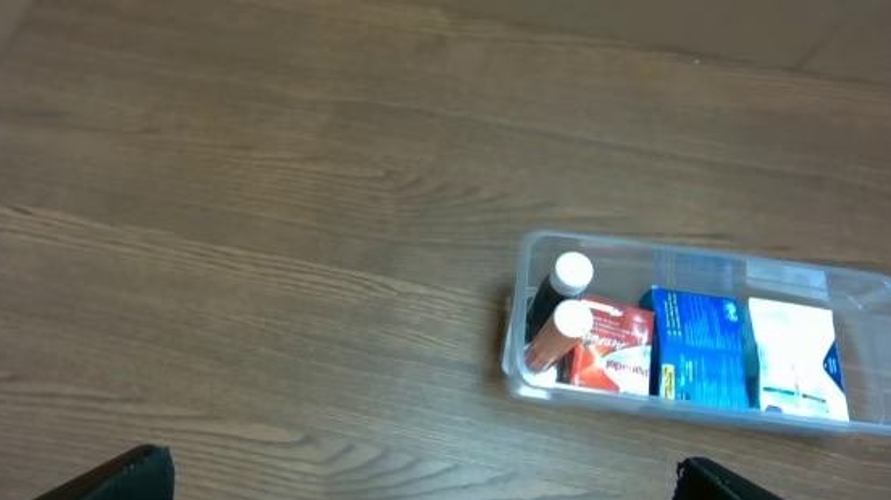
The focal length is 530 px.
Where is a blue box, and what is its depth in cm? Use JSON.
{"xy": [698, 341], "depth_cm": 46.8}
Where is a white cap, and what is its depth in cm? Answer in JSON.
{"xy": [572, 273], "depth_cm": 40.0}
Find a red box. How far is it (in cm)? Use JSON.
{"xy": [610, 363], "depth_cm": 46.1}
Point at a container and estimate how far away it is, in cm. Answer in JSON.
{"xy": [862, 297], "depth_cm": 44.2}
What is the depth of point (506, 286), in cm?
52.2
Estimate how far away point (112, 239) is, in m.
0.524
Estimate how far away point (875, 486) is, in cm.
46.5
